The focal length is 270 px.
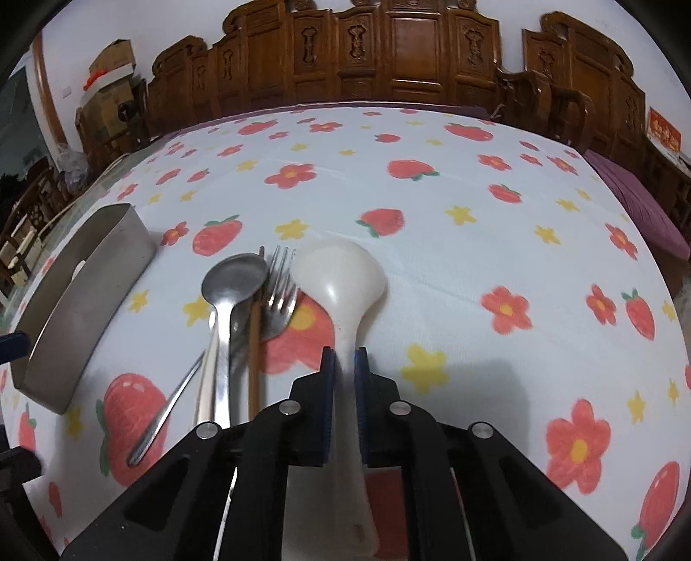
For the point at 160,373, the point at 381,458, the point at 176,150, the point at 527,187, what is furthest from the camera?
the point at 176,150

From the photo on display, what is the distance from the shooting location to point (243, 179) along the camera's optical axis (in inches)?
10.82

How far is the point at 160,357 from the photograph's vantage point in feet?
0.46

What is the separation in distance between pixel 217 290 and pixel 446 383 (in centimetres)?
13.7

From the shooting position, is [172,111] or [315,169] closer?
[315,169]

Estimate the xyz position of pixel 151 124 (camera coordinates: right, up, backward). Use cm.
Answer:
(-138.0, 119.3, -123.8)

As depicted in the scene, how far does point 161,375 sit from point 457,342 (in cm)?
17.8

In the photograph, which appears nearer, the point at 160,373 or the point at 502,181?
the point at 160,373

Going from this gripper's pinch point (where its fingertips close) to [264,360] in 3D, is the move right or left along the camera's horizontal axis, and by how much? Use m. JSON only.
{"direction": "left", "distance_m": 0.044}

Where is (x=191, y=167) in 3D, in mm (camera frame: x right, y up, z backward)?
(-248, 201, -345)

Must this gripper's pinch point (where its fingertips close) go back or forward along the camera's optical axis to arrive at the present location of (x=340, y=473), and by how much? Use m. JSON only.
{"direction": "back", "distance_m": 0.038}

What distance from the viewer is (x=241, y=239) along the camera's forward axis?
0.20m

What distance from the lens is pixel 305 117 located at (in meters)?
0.42

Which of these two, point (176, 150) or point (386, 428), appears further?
point (176, 150)

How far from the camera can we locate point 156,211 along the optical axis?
269mm

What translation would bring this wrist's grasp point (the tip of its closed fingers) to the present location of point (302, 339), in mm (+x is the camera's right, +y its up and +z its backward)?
(-24, 10, -13)

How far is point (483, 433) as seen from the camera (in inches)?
2.45

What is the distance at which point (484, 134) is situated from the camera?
0.32 metres

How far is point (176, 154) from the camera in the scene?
0.43 meters

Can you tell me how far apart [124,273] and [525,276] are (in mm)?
318

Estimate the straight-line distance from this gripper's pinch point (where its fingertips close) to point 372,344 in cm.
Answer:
1.8

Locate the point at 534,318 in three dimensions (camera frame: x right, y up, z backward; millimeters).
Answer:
(117, -17, -132)

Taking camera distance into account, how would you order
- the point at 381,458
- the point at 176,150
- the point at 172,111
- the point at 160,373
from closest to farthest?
the point at 381,458
the point at 160,373
the point at 176,150
the point at 172,111

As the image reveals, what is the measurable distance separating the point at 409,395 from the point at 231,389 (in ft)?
0.30

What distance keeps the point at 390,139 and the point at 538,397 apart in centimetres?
32.9

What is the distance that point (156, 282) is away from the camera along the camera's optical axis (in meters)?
0.18

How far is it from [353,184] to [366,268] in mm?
124
